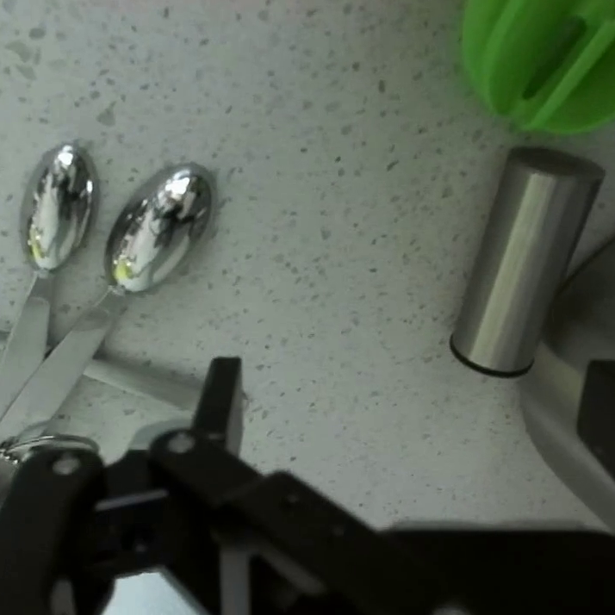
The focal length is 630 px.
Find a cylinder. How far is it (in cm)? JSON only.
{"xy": [549, 186], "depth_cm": 20.6}
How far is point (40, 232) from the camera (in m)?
0.19
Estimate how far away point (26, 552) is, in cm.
8.7
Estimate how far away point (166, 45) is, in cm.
17.6
